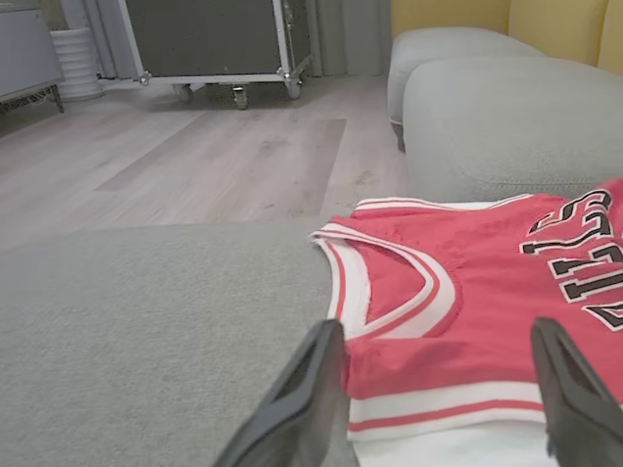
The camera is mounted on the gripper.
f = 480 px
- the spot at 72,118 depth estimate: 9.0 ft
- depth reading for the spot at 504,14: 8.2 ft
- depth of the spot at 105,34: 12.2 ft
- farther from viewpoint the spot at 179,60 vs the spot at 455,127: The spot at 179,60
- the spot at 275,196 depth estimate: 5.0 ft
- est. distance the spot at 275,196 to the spot at 455,127: 2.7 ft
